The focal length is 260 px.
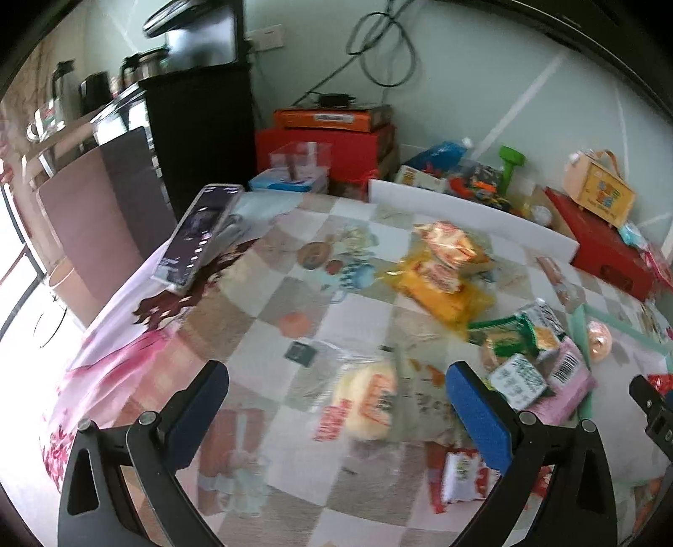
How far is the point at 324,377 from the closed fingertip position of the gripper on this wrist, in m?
0.091

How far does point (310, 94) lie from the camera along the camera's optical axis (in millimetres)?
549

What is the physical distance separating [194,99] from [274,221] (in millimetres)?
335

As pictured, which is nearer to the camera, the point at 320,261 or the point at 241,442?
the point at 241,442

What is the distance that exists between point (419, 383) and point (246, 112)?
2.170 ft

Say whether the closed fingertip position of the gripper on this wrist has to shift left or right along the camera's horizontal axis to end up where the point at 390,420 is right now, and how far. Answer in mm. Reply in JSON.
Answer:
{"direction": "right", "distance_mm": 34}

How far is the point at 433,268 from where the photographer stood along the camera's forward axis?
23.7 centimetres

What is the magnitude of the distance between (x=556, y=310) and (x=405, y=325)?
227mm

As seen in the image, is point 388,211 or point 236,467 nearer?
point 236,467

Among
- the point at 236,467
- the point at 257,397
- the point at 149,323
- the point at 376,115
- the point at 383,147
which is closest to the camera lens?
the point at 236,467

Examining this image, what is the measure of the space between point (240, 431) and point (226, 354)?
0.072 m

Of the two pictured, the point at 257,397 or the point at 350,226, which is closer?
the point at 257,397

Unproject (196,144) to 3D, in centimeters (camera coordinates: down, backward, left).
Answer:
(-29.9, -41.4, 28.6)

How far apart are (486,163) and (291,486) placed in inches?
30.36

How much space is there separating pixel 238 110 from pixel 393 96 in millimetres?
394

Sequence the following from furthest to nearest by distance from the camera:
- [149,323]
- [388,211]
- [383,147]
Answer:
[383,147], [388,211], [149,323]

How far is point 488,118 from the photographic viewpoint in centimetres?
46.7

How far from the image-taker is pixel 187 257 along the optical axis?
28.7 centimetres

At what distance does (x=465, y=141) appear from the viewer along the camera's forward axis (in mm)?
481

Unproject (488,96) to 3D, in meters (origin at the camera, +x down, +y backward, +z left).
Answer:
(-0.485, -0.426, -0.383)

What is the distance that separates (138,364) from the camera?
0.205m

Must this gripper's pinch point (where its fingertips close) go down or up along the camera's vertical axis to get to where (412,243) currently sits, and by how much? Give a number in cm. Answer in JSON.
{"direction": "up", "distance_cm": 9.6}

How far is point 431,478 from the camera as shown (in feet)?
0.482

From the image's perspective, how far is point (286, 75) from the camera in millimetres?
561

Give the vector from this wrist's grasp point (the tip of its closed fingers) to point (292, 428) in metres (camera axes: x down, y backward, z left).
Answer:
(0.074, -0.049, 0.033)

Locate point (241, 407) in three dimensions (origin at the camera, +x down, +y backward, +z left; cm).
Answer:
(9.8, -18.8, 7.7)

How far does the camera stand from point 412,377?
0.160 m
